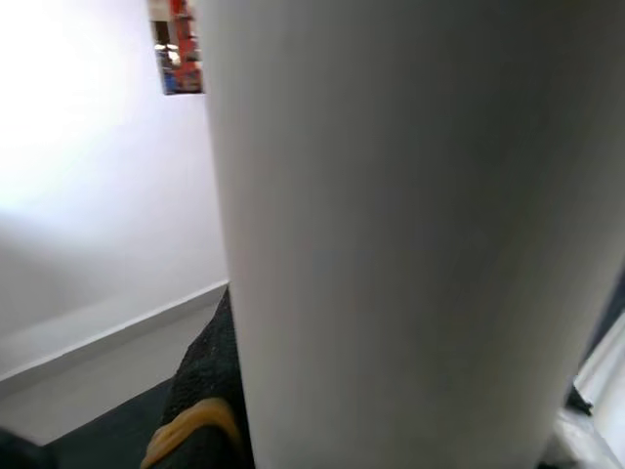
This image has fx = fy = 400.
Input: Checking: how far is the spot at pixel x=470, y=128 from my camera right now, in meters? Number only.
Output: 0.044
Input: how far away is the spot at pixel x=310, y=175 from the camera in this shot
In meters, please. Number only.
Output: 0.049
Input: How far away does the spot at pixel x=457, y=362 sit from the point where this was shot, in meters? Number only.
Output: 0.056
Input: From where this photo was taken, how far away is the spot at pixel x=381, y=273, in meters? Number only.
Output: 0.051
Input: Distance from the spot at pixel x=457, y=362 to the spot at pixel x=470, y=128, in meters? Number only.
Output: 0.033
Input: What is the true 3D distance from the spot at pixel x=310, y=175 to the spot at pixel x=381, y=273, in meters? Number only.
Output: 0.015
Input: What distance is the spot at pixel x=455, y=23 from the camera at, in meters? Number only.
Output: 0.041
